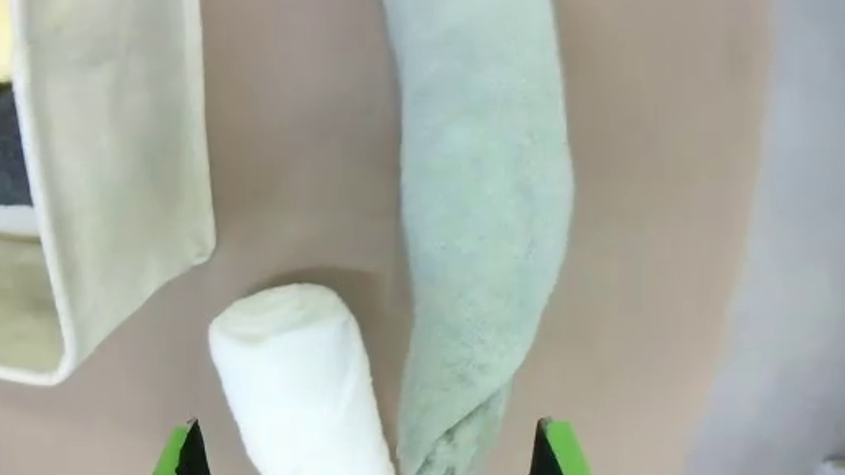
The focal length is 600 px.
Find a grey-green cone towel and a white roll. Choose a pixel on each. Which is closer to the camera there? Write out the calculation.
Grey-green cone towel: at (485, 162), depth ≈ 17.6 cm
White roll: at (289, 356), depth ≈ 30.9 cm
Comparison: 17.6 < 30.9
Closer: grey-green cone towel
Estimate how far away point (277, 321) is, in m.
0.314
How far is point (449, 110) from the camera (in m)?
0.190
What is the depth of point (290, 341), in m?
0.307
